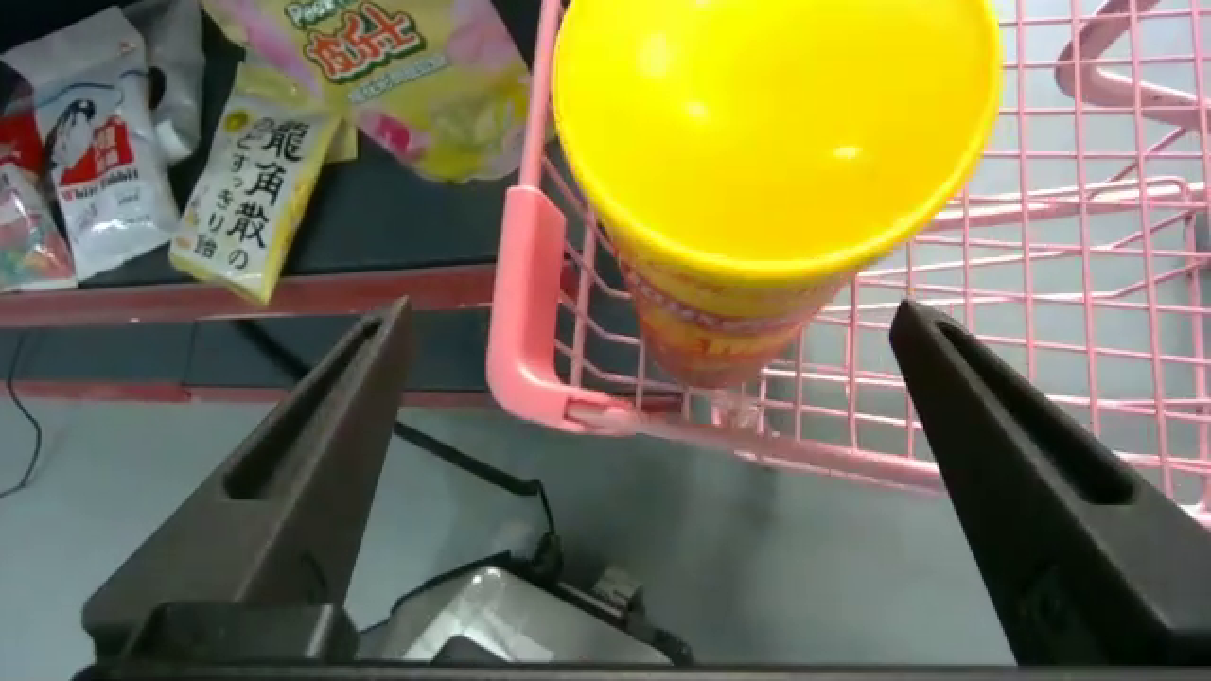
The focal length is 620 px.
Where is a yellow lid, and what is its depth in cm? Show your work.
Position in the image: (776, 122)
Edges: (562, 140), (984, 140)
Apparent span = 984 - 562 = 422 px
Physical span: about 6.0 cm
Depth = focal length * physical span / apparent span = 620 * 6.0 / 422 = 8.8 cm
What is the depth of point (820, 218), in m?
0.087
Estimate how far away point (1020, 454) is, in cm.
8.1
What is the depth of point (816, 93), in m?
0.088
